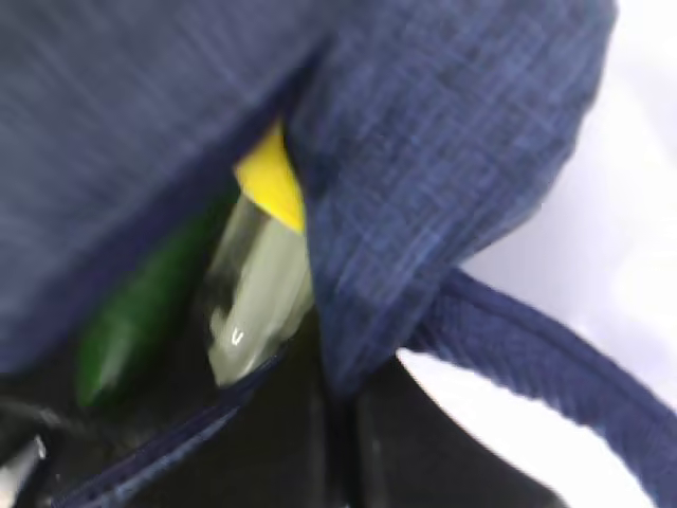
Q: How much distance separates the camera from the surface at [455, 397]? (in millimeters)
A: 201 mm
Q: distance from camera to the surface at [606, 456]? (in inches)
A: 6.5 in
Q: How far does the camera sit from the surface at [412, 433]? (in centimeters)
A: 7.2 cm
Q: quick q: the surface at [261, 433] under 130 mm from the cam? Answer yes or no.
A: Yes
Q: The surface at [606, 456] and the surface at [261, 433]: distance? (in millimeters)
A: 140 mm
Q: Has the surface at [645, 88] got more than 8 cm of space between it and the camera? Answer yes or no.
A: Yes
